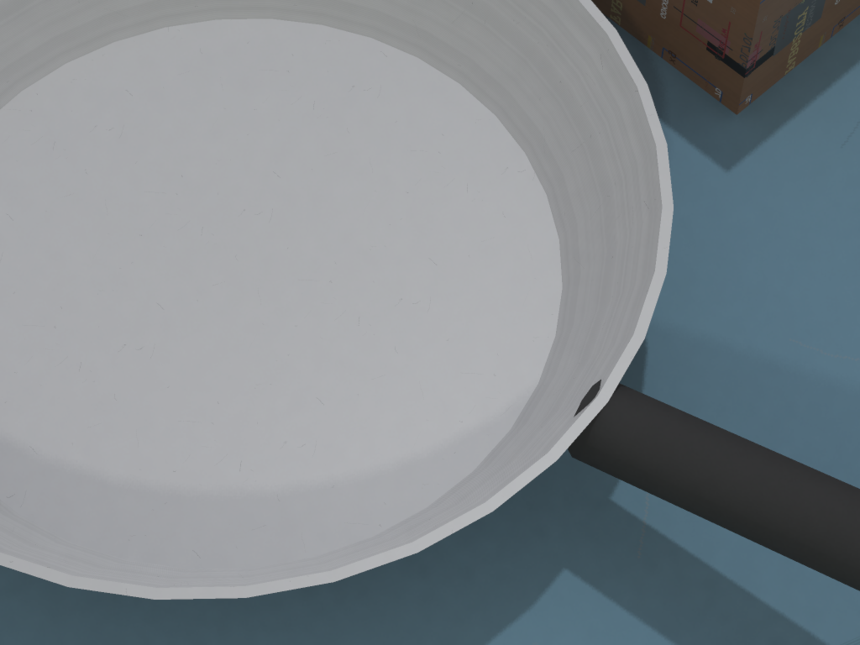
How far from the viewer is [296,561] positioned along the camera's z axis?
502 millimetres

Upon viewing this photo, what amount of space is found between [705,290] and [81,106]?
0.19 metres

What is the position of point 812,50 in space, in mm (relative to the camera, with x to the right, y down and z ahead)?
(117, -83, 599)

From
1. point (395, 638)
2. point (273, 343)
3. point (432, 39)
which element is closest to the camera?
point (395, 638)

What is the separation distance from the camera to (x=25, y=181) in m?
0.57

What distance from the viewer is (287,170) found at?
57.3 centimetres

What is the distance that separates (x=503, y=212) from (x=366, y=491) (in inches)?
3.85

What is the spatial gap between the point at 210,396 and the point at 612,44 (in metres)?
0.15

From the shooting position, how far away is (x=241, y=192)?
1.865 feet

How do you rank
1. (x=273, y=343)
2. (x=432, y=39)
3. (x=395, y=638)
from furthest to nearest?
(x=432, y=39), (x=273, y=343), (x=395, y=638)

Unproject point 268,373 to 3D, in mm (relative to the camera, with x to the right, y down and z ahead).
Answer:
(-44, 14, 536)

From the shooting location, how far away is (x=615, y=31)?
1.795 ft

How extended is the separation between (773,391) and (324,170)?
0.474 feet

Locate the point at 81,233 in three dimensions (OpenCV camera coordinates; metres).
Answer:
(-0.100, -0.026, 0.561)

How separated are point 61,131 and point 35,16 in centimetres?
3.6

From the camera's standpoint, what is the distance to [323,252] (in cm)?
55.7

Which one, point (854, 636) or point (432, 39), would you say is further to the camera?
point (432, 39)

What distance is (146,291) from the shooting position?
0.55m

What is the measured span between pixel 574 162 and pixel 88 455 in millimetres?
159

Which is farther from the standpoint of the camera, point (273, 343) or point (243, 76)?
point (243, 76)

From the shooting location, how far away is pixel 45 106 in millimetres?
586

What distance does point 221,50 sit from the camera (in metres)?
0.60
